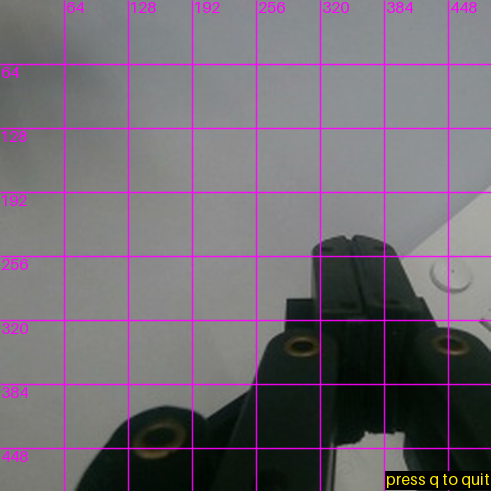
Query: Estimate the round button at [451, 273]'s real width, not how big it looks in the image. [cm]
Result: 1.5
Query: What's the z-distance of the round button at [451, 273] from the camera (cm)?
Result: 16.0
